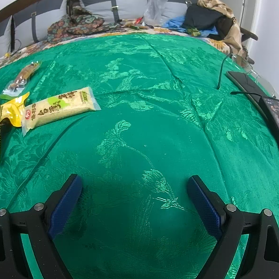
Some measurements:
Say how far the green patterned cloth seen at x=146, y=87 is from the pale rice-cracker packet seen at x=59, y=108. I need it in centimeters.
12.0

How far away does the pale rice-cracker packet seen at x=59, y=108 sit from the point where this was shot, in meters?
0.149

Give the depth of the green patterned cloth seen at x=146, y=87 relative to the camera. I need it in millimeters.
196

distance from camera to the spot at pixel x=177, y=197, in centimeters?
11.0

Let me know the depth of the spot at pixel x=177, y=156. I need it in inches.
5.2

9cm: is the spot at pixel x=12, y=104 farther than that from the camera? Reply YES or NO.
YES

